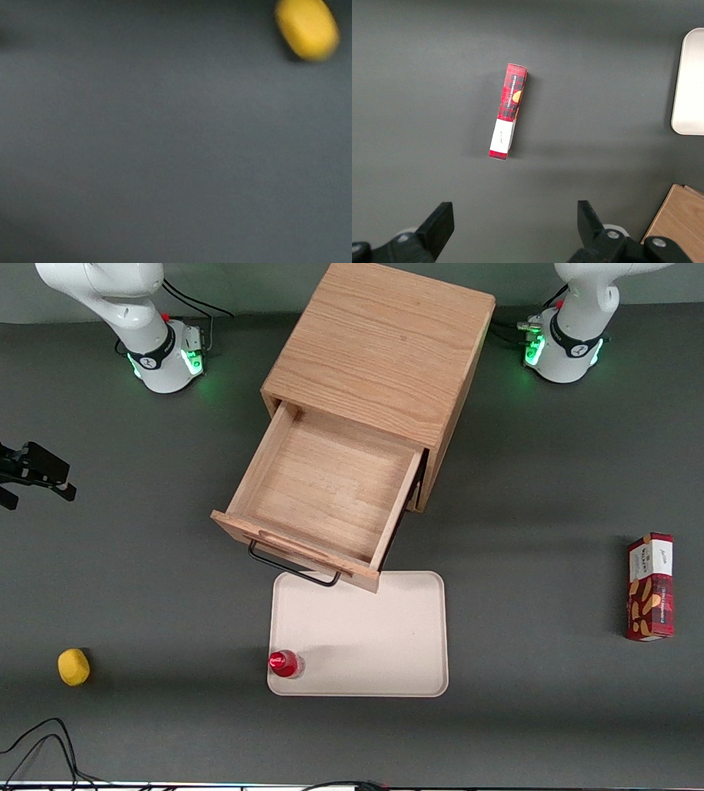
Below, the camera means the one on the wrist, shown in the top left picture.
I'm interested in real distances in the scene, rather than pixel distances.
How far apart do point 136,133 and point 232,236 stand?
181 millimetres

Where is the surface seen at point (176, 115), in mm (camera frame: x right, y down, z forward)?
(-1, -20, 600)

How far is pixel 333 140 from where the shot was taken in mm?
612

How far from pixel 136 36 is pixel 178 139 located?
0.463 feet

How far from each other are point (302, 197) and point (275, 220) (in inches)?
1.72

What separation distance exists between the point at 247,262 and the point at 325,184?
0.14 meters

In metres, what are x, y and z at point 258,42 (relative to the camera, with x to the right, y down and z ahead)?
(0.100, -0.110, 0.609)

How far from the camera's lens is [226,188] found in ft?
1.98

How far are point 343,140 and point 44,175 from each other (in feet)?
1.24

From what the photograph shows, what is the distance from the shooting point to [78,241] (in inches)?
23.15

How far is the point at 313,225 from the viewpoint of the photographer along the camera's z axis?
0.61 m

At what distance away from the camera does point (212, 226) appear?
1.968 ft

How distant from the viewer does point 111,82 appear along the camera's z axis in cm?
59.6

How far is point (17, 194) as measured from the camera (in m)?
0.58

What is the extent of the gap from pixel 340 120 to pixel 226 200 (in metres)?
0.17

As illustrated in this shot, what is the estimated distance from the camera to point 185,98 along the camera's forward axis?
601 millimetres

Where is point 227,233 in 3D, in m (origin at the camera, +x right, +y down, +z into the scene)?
(0.065, 0.131, 0.601)

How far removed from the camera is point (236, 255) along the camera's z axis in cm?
60.1
